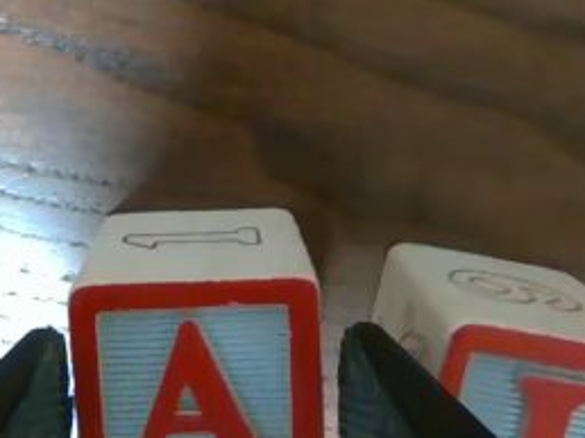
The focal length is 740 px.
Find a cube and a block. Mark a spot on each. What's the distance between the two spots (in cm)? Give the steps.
Cube: at (561, 375), depth ≈ 8.5 cm
Block: at (193, 296), depth ≈ 8.6 cm
Difference in the image plane ≈ 4.4 cm
Depth difference = 8.6 − 8.5 = 0.1 cm
Distance = √(difference in the image plane² + depth difference²) = √(4.4² + 0.1²) = 4.4 cm
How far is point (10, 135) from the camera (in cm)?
11.4
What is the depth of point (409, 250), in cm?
11.1
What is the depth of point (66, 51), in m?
0.112
